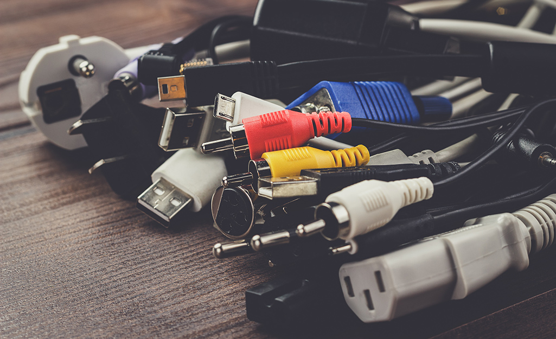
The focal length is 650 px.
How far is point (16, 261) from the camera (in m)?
0.212
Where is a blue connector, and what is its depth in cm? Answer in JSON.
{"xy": [372, 102], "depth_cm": 22.7}
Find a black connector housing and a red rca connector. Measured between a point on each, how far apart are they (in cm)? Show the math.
Black connector housing: at (124, 139), depth ~ 23.5 cm
Red rca connector: at (279, 132), depth ~ 19.7 cm
Difference across the image ~ 5.6 cm
Depth difference = 23.5 - 19.7 = 3.8 cm
Straight-line distance = sqrt(difference across the image**2 + depth difference**2) = sqrt(5.6**2 + 3.8**2) = 6.8 cm
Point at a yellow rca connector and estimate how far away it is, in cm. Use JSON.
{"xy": [296, 164], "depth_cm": 19.1}
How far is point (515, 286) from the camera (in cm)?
19.2
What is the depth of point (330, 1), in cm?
25.0
